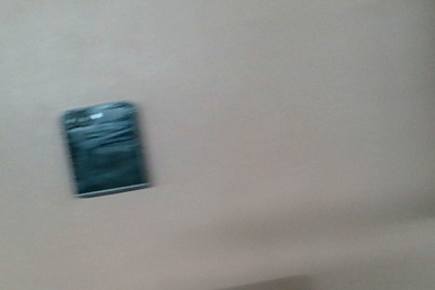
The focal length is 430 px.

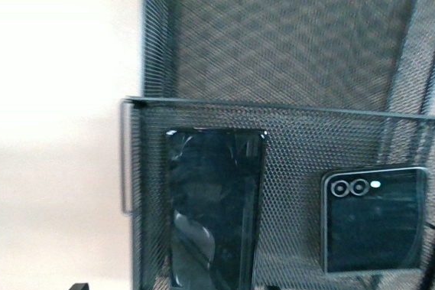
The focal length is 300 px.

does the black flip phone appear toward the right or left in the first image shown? left
